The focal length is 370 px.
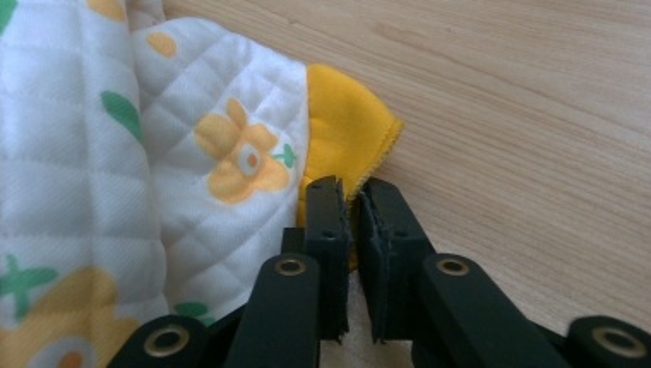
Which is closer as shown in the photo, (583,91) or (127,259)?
(127,259)

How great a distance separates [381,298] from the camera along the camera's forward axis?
76 mm

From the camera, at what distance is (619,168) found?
0.12 meters

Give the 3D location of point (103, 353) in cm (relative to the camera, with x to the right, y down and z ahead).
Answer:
(-4.5, 3.4, 7.4)

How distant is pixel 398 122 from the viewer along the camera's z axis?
0.304 feet

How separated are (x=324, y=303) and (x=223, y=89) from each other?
76mm

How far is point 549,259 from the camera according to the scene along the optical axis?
0.350 feet

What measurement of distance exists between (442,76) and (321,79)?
0.06 metres

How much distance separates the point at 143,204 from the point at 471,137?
103 millimetres

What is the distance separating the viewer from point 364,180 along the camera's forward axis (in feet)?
0.32

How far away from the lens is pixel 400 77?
142 millimetres

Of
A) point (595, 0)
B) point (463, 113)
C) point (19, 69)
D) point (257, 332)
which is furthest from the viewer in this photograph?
point (595, 0)

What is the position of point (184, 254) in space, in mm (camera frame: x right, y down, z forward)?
(-32, 16, 82)

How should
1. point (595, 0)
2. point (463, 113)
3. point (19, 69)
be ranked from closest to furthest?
point (19, 69)
point (463, 113)
point (595, 0)

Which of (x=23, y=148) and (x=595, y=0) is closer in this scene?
(x=23, y=148)

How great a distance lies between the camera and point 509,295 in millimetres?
103

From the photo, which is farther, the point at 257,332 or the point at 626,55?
the point at 626,55

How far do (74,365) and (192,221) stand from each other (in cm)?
4.2

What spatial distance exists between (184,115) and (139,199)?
3.9cm

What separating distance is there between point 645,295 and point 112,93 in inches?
5.69

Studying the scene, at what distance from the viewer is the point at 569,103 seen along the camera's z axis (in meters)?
0.13

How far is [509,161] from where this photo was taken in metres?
0.12

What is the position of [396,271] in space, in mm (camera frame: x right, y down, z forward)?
(14, 17, 75)
